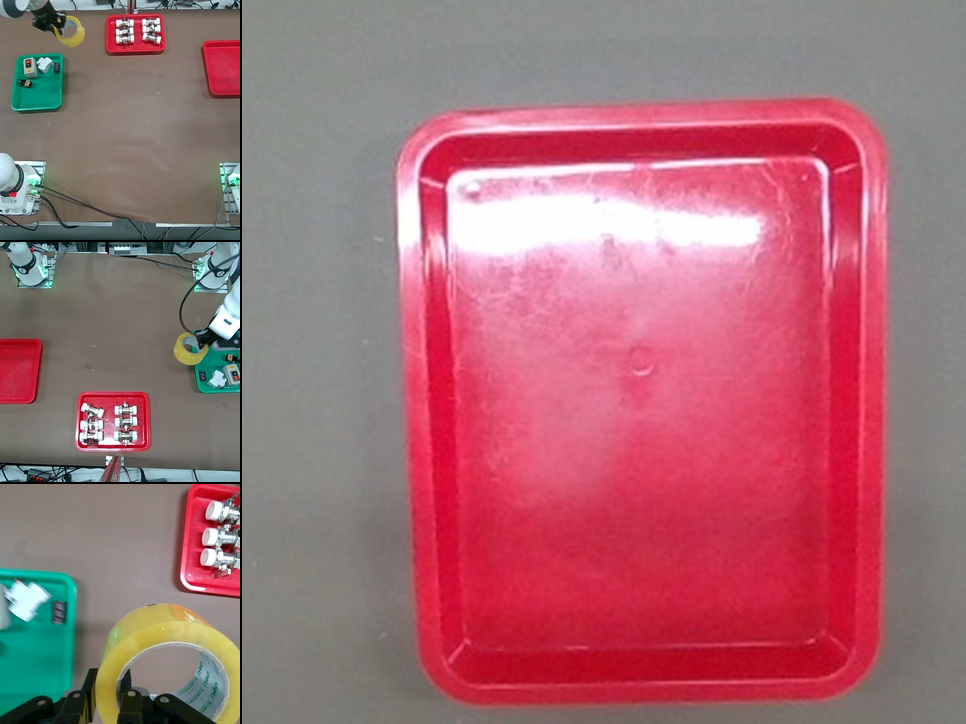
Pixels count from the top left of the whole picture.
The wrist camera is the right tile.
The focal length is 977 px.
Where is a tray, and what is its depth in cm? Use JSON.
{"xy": [640, 396], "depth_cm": 56.6}
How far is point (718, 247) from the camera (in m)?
0.55
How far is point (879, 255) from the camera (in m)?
0.52
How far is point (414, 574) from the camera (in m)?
0.56
